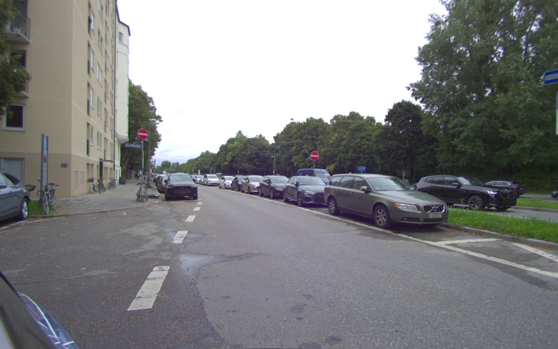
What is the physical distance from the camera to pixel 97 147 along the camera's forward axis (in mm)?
24224

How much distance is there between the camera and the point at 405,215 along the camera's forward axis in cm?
735

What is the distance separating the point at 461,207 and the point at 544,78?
386 cm

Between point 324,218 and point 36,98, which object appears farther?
point 36,98

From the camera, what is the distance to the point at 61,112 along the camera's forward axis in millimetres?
16017

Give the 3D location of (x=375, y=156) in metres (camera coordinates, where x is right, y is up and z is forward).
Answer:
(19.31, 3.27, 55.61)

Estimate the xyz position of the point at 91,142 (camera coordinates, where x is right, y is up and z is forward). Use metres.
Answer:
(-14.01, 2.32, 22.19)

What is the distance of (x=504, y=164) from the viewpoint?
121 feet

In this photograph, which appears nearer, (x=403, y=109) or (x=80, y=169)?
(x=80, y=169)

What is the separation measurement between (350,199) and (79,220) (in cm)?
829

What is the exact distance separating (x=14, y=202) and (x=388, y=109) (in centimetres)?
5287

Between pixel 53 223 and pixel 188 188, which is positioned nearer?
pixel 53 223

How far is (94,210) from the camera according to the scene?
37.6 feet

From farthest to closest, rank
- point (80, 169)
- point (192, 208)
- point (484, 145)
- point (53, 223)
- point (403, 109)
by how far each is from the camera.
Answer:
1. point (403, 109)
2. point (484, 145)
3. point (80, 169)
4. point (192, 208)
5. point (53, 223)

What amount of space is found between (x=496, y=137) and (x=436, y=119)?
8.68 metres

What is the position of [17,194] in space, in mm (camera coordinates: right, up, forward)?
(-8025, -636, 9062)

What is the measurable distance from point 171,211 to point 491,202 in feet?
46.3

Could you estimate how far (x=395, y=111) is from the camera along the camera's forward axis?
168 ft

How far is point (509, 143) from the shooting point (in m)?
37.1

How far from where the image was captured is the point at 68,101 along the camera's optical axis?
16182mm

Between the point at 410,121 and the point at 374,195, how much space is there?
5135 centimetres

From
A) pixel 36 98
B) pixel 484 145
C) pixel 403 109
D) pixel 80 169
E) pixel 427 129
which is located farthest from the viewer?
pixel 403 109

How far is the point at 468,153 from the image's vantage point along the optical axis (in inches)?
1470
